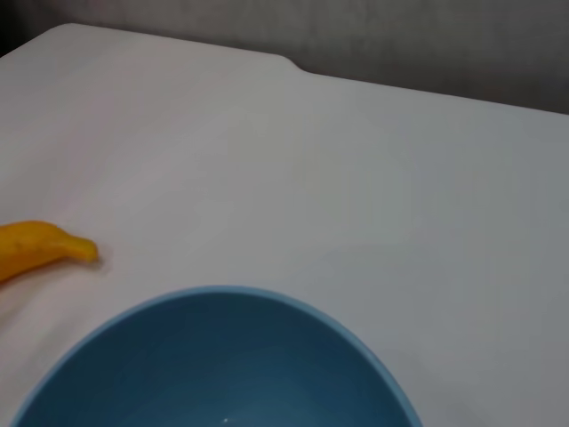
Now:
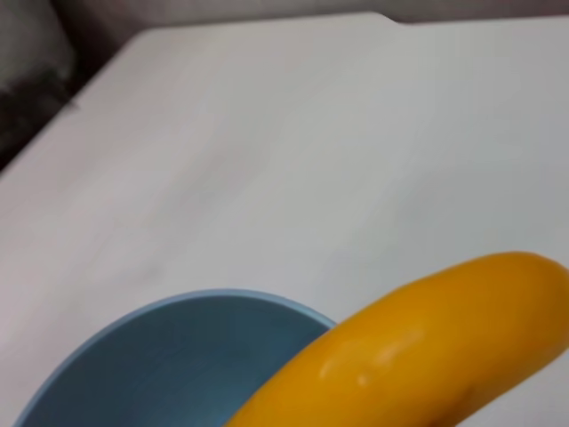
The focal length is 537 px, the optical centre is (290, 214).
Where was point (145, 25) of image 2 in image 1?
[69, 19]
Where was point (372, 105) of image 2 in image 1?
[265, 131]
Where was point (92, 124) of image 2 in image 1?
out of view
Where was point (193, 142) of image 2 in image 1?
[89, 131]
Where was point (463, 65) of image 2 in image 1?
[347, 114]
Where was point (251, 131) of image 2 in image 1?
[148, 131]
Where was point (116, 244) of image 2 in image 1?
out of view
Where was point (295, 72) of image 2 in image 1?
[203, 90]
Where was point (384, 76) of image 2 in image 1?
[280, 110]
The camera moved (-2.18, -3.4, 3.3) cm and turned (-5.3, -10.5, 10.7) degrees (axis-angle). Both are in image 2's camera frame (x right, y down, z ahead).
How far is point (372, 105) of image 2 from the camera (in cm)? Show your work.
Match in image 1: (265, 131)
Lens distortion: small
Without the rotation = (265, 131) rotated by (5.3, 10.5, -10.7) degrees = (344, 76)
Shift in y = 76 - 105 = -29 px
Pixels from centre = 76 - 214 = -138 px
Depth = (focal length × move down - pixels from centre × move ahead) / shift = (537 × (-3.4) - (-138) × 3.3) / (-29) = (-1825.8 - (-455.4)) / (-29) = -1370.4 / (-29) = 47.3 cm
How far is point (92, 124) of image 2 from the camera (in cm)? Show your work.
Match in image 1: out of view, so can't triangulate
Depth ≈ 63.2 cm
